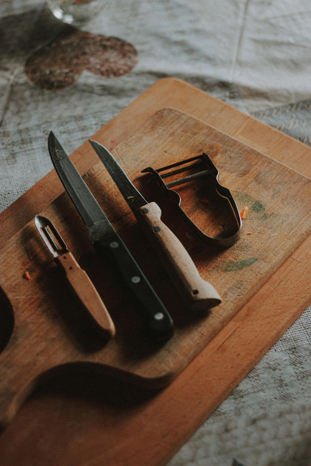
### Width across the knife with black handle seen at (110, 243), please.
About 2.4 centimeters.

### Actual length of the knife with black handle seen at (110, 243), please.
About 22.1 centimeters.

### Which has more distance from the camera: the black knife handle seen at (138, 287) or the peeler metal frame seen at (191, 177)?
The peeler metal frame.

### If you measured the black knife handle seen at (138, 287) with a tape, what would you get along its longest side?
About 10.5 centimeters.

